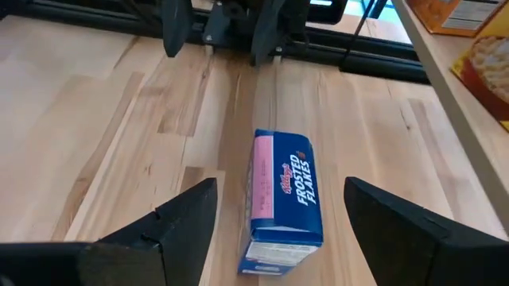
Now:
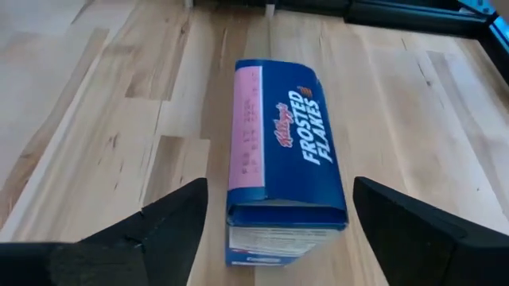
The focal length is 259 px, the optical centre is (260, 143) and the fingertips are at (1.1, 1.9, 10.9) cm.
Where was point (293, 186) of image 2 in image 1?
[290, 219]
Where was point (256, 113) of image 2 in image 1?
[269, 170]
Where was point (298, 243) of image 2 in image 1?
[293, 255]
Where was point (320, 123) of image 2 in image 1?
[309, 177]
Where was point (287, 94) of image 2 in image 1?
[289, 157]
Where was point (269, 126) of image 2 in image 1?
[277, 179]
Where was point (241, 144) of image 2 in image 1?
[259, 191]
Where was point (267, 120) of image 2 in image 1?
[276, 175]
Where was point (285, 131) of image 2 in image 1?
[287, 183]
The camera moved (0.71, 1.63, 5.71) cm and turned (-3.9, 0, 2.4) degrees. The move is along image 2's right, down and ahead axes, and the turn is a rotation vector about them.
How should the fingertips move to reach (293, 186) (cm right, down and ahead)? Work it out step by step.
Same point in image 1: (290, 219)
Lens distortion: small
Without the rotation = (290, 219) rotated by (3.9, 0, -2.4) degrees = (292, 199)
Disparity in y = 199 − 186 = 13 px
Pixels from centre = 199 − 143 = 56 px
Depth = (focal length × move down − pixels from centre × move ahead) ÷ disparity = (259 × 1.63 − 56 × 5.71) ÷ 13 = (422.17 − 319.76) ÷ 13 = 102.41 ÷ 13 = 7.9 cm
Right of the camera = (x − centre x) × depth ÷ focal length = (293 − 260) × 7.9 ÷ 259 = 1.0 cm
Down from the camera = (y − centre y) × depth ÷ focal length = (186 − 143) × 7.9 ÷ 259 = 1.3 cm
From the fingertips = (right, down, depth) − fingertips = (1.0, 1.3, 7.9) − (1.1, 1.9, 10.9) = (-0.1, -0.6, -3.0) cm
If I closed now, would that point be between the fingertips? maybe
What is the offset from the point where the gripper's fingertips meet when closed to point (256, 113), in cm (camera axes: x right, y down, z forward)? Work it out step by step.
Same point in image 1: (269, 170)
Lens distortion: small
Without the rotation = (269, 170) rotated by (3.9, 0, -2.4) degrees = (270, 152)
Disparity in y = 152 − 113 = 39 px
Pixels from centre = 152 − 143 = 9 px
Depth = (focal length × move down − pixels from centre × move ahead) ÷ disparity = (259 × 1.63 − 9 × 5.71) ÷ 39 = (422.17 − 51.39) ÷ 39 = 370.78 ÷ 39 = 9.5 cm
Right of the camera = (x − centre x) × depth ÷ focal length = (256 − 260) × 9.5 ÷ 259 = -0.1 cm
Down from the camera = (y − centre y) × depth ÷ focal length = (113 − 143) × 9.5 ÷ 259 = -1.1 cm
From the fingertips = (right, down, depth) − fingertips = (-0.1, -1.1, 9.5) − (1.1, 1.9, 10.9) = (-1.2, -3.0, -1.4) cm
If I closed now, would that point be between the fingertips? no
